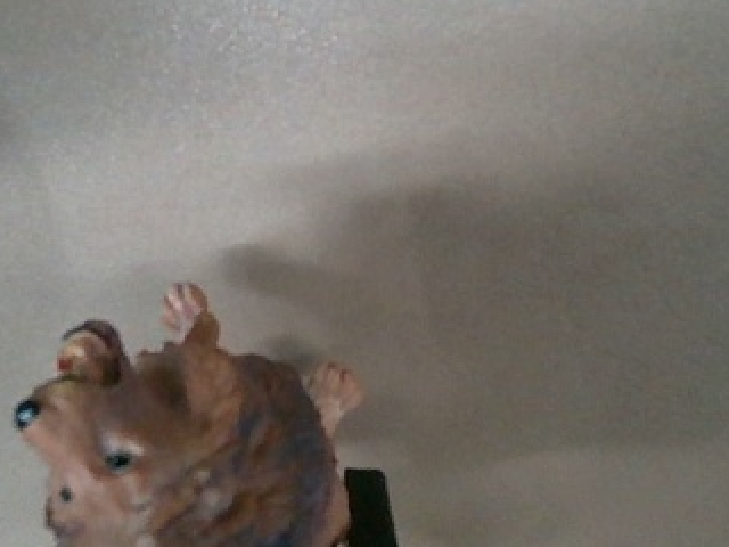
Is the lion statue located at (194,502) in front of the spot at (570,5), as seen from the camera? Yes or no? Yes.
